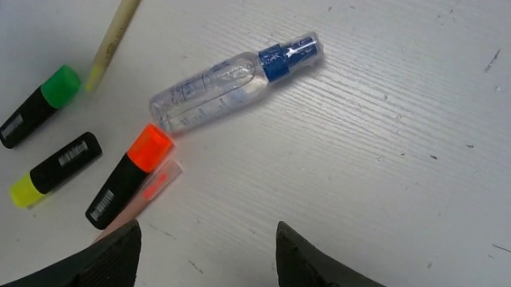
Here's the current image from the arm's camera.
Input: does the tool need to go right to center on the pink highlighter near <166, 174>
1: No 2: Yes
Output: 1
Input: In the direction the fingers point, how far is the pink highlighter near <166, 174> ahead of the jaws?
1: 11.5 centimetres 2: 5.4 centimetres 3: 2.5 centimetres
Output: 1
